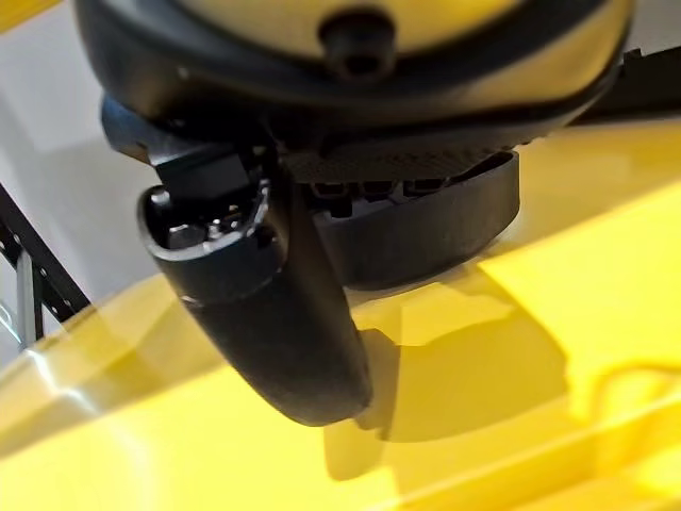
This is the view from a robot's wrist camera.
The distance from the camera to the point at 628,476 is 72 mm.
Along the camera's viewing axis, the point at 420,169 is 71 mm out.
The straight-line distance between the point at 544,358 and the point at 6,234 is 768 mm.
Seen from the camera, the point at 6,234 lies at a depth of 536 mm.
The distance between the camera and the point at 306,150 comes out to 62 mm.
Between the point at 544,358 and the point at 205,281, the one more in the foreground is the point at 205,281.
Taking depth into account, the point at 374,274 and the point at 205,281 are 94 mm apart.
